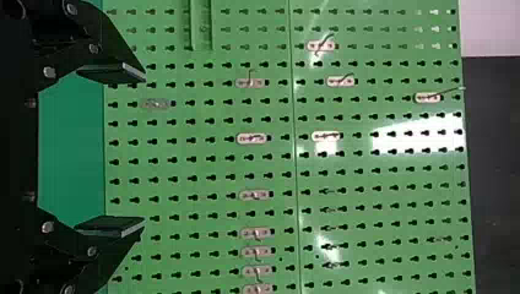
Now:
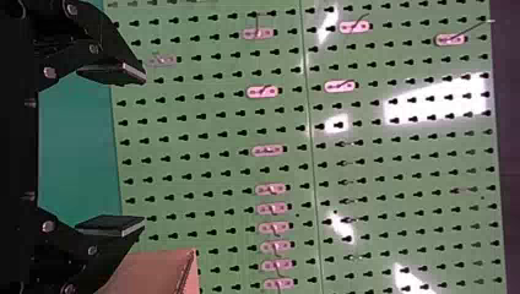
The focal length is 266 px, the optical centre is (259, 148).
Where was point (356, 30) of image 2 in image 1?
[342, 84]
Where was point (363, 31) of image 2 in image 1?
[349, 85]
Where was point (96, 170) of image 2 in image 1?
[83, 208]
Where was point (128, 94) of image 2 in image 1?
[120, 135]
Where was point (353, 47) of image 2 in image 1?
[339, 100]
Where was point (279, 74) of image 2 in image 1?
[268, 122]
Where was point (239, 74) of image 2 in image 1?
[230, 120]
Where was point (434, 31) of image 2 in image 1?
[414, 89]
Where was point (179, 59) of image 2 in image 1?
[173, 103]
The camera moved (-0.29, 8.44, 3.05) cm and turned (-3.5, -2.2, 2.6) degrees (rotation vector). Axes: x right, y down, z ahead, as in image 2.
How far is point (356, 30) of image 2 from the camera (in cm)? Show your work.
Same point in image 1: (342, 84)
Lens distortion: small
Corrected for the turn = (342, 84) rotated by (3.5, 2.2, -2.6) degrees = (351, 62)
Shift in y = 62 − 30 = 32 px
Pixels from centre = 62 − 148 = -86 px
Depth = (focal length × move down − pixels from centre × move ahead) / shift = (266 × 8.44 − (-86) × 3.05) / 32 = (2245.04 − (-262.3)) / 32 = 2507.34 / 32 = 78.4 cm
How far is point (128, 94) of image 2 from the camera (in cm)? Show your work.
Same point in image 1: (120, 135)
Lens distortion: small
Corrected for the turn = (120, 135) rotated by (3.5, 2.2, -2.6) degrees = (131, 125)
Shift in y = 125 − 94 = 31 px
Pixels from centre = 125 − 148 = -23 px
Depth = (focal length × move down − pixels from centre × move ahead) / shift = (266 × 8.44 − (-23) × 3.05) / 31 = (2245.04 − (-70.15)) / 31 = 2315.19 / 31 = 74.7 cm
